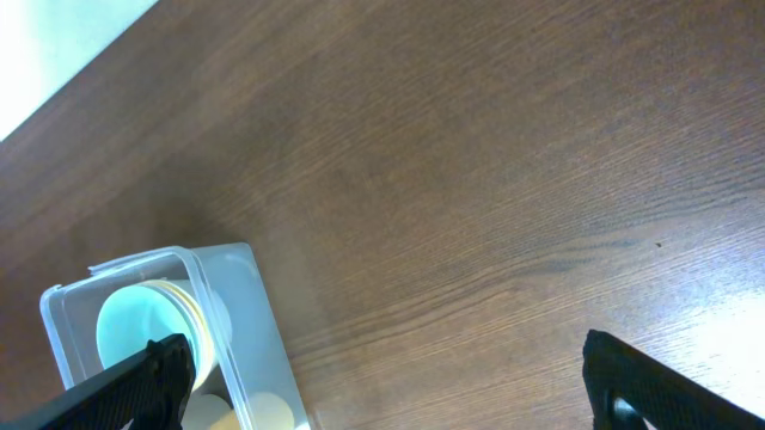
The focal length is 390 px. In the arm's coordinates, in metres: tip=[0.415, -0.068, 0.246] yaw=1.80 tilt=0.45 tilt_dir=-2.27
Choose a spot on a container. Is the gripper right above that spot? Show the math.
Container: at (251, 375)
Spot straight below the gripper: (463, 233)
Offset right in the image ≈ -0.171 m
Offset up in the image ≈ -0.122 m
Image right, in the arm's axes = (cos(yaw), sin(yaw)) = (cos(1.80), sin(1.80)) = (-0.227, 0.974)
Image up, in the arm's axes = (-sin(yaw), cos(yaw)) = (-0.974, -0.227)
Move = offset right × image right + offset up × image up = -0.171 × (-0.227, 0.974) + (-0.122) × (-0.974, -0.227) = (0.158, -0.139) m
Goal = tip + move = (0.415, -0.068) + (0.158, -0.139) = (0.573, -0.207) m
Distance to move = √(0.158² + (-0.139)²) = 0.210 m
Lined up (within 0.02 m)? 0.210 ≥ 0.02, so no
